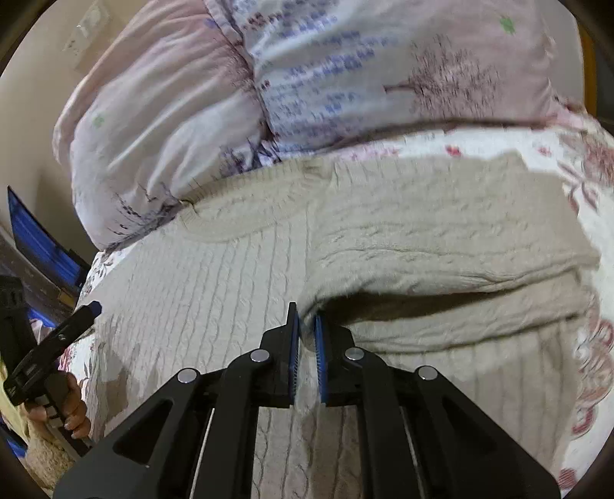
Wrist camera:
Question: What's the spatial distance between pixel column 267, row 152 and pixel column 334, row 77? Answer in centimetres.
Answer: around 12.9 centimetres

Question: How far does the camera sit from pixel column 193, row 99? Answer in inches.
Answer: around 8.8 inches

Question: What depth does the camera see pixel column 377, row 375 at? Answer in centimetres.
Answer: around 6.6 centimetres

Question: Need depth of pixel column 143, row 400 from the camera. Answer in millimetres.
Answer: around 147 millimetres

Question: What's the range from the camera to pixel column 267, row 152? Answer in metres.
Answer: around 0.283 metres

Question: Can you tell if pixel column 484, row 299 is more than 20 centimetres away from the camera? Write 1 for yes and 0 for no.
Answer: 0

